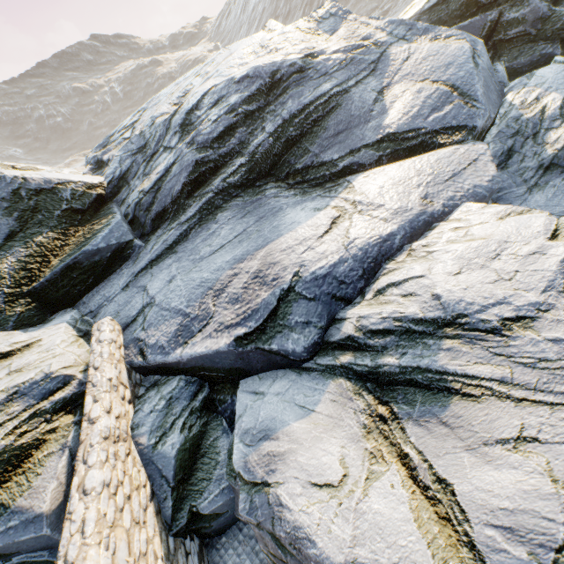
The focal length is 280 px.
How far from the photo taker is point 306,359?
532cm

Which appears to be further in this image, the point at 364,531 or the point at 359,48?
the point at 359,48

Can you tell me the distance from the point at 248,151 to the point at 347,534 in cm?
920

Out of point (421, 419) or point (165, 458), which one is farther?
point (165, 458)

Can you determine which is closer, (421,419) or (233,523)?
(421,419)

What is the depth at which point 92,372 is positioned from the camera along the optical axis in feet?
18.6

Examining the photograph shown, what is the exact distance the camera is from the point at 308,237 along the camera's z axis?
6523 millimetres

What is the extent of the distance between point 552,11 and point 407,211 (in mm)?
11961

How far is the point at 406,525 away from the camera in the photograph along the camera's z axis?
3074 mm

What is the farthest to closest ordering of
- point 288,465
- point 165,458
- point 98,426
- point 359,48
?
point 359,48
point 165,458
point 98,426
point 288,465

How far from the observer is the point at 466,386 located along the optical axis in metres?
3.59

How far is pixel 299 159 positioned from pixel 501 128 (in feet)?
20.1

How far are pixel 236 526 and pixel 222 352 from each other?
135 inches

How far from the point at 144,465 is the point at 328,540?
3.54 metres

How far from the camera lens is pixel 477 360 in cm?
362

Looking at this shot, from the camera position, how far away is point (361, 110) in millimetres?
8852

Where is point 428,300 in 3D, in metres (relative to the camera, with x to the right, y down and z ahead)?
(2.25, 0.29, 4.33)

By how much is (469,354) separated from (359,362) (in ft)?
5.14

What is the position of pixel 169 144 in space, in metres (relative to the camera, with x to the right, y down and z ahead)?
(-4.09, -5.02, 10.27)

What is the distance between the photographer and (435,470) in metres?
3.28

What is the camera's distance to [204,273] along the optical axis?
7.08 meters

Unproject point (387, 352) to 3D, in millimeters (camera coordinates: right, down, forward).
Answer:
(1666, 1122, 4461)

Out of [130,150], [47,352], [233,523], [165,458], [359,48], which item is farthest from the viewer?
[130,150]
